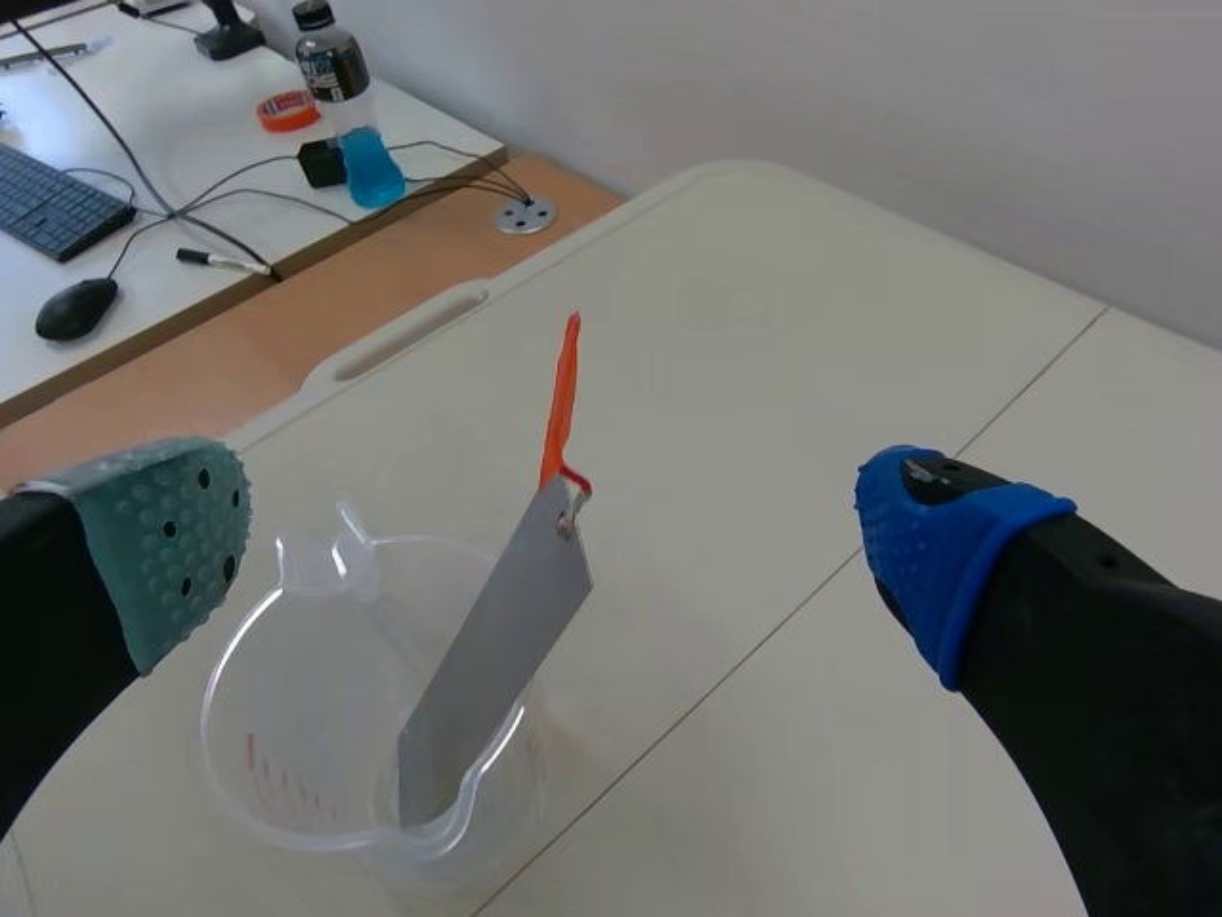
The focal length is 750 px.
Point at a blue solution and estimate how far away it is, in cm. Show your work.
Pixel: (375, 180)
Endpoints: (349, 178), (389, 157)
Size in pixels = √((389 - 349)² + (178 - 157)²) = 45 px
True size ≈ 5.6 cm
Distance = focal length · true size / size in pixels = 750 · 5.6 / 45 = 93.3 cm
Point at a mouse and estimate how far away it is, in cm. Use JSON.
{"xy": [79, 306], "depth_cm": 81.0}
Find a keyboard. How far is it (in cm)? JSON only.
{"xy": [52, 211], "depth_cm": 95.8}
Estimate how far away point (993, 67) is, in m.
0.50
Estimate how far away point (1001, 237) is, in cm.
57.1
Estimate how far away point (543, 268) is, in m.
0.46
